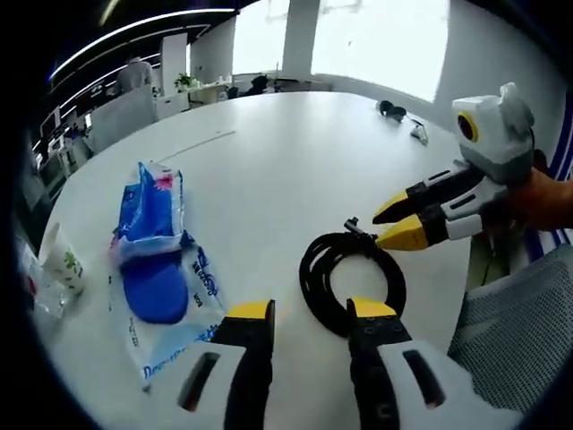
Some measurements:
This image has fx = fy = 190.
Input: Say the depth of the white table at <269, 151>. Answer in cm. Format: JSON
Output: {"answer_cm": 35.1}
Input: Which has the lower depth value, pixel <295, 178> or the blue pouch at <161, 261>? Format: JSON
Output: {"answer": "blue pouch at <161, 261>"}
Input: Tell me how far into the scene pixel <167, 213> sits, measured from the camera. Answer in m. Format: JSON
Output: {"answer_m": 0.175}
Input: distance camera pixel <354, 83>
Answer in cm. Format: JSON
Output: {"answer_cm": 188.1}
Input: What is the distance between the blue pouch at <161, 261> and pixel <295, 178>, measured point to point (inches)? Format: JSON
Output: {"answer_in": 8.7}
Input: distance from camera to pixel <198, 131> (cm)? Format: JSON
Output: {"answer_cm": 44.9}
